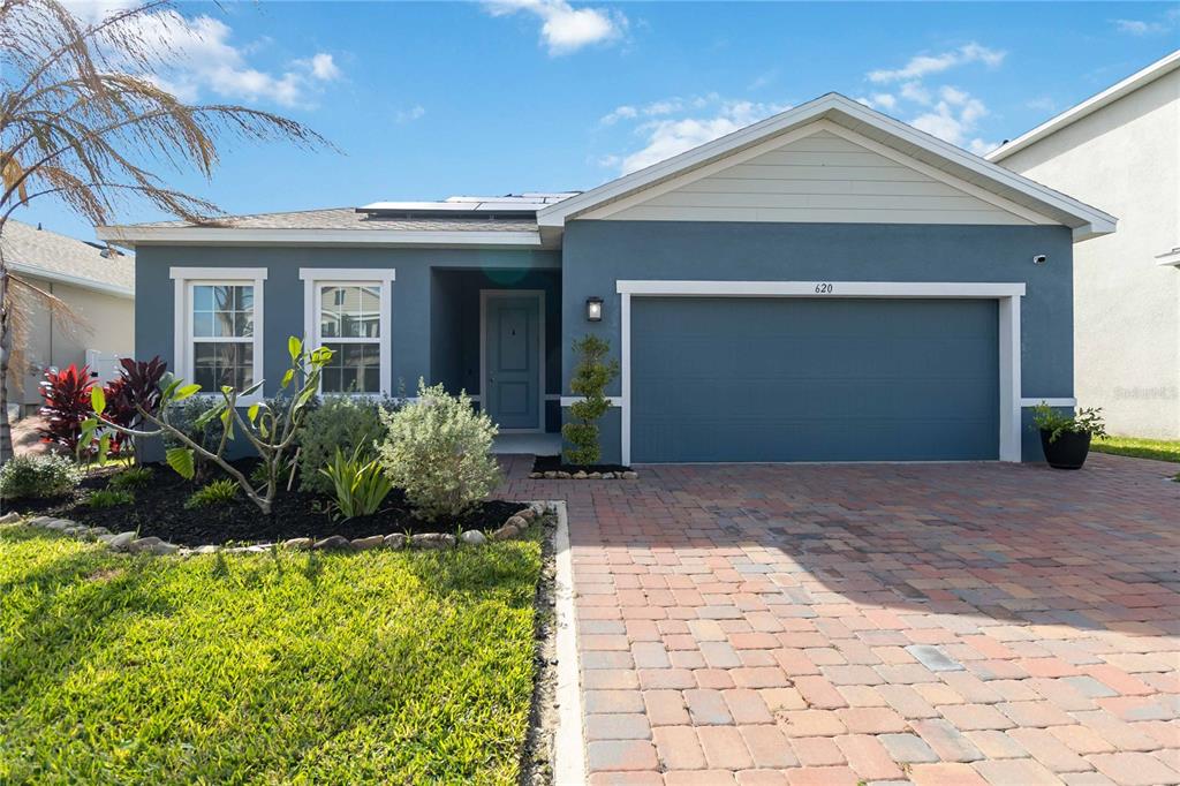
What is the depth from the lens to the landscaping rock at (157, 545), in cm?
420.7
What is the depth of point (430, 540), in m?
4.293
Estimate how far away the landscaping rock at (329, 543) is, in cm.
426.6
